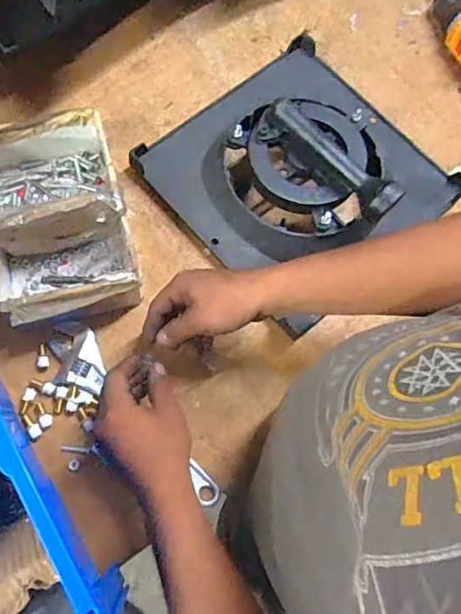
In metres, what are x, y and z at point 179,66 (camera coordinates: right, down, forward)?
(-0.074, -0.324, 0.710)

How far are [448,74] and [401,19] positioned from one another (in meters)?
0.11

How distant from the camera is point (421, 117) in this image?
28.55 inches

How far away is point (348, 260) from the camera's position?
454 millimetres

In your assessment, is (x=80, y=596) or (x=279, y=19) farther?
(x=279, y=19)

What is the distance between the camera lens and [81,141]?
0.62 m

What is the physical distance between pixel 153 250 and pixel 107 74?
0.26m

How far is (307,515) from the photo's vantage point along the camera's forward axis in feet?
1.15

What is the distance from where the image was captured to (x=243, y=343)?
596 mm

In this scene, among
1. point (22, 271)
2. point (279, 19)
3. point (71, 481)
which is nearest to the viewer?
point (71, 481)

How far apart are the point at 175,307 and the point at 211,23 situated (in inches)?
18.26

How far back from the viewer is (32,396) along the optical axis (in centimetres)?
53.8

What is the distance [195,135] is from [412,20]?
382 millimetres

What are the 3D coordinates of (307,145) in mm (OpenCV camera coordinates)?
(80, -178, 595)

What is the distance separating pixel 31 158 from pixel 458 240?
18.80 inches

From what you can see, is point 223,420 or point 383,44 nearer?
point 223,420

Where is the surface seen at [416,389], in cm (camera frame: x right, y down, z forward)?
(10.4, 4.8, 31.0)

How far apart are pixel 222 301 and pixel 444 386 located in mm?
226

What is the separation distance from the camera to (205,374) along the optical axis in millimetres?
576

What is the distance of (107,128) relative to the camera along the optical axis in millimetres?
663

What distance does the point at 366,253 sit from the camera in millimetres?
451

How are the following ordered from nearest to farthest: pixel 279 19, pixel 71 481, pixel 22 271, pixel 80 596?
pixel 80 596 → pixel 71 481 → pixel 22 271 → pixel 279 19

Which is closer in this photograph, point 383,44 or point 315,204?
point 315,204
